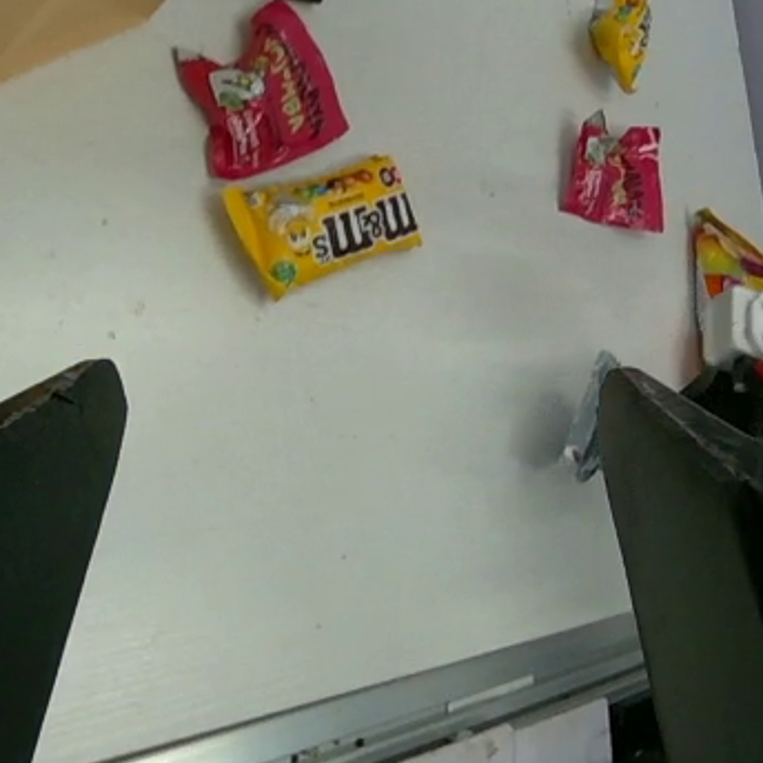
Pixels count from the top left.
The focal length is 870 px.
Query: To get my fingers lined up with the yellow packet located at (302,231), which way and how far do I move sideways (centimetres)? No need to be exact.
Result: 4 centimetres left.
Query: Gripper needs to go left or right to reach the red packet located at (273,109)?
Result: Left.
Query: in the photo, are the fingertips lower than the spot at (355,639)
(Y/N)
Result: N.
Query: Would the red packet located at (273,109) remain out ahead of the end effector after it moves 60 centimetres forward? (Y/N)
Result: N.
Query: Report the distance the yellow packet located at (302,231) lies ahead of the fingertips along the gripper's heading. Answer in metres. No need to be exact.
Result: Approximately 0.24 metres.
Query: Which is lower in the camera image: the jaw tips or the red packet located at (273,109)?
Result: The jaw tips.
